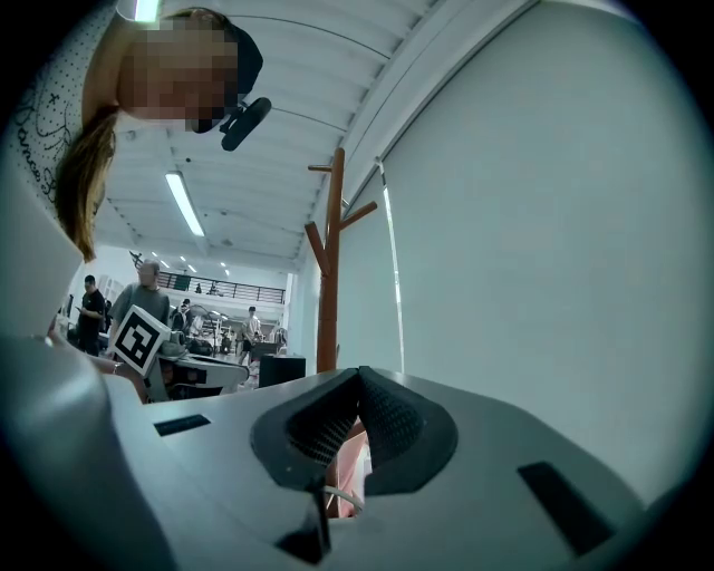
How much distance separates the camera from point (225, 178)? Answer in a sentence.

Seen from the camera, point (225, 178) lies at a depth of 152.6cm.

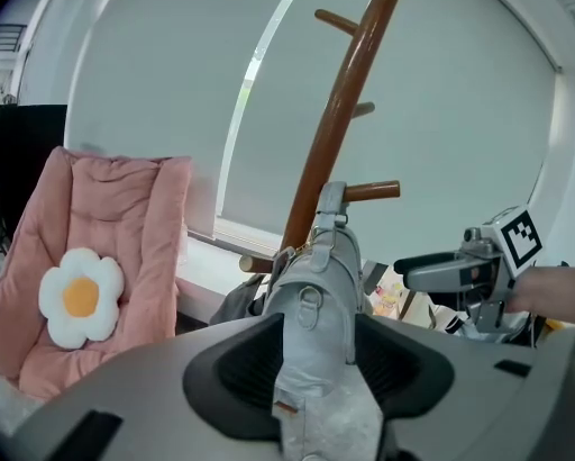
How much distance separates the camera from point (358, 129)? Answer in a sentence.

Seen from the camera, point (358, 129) lies at a depth of 54.8cm.

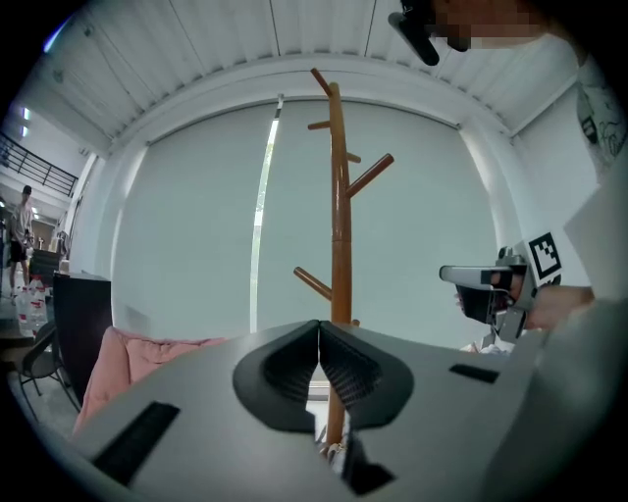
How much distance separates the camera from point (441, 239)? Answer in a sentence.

Seen from the camera, point (441, 239) lies at a depth of 72.7cm.

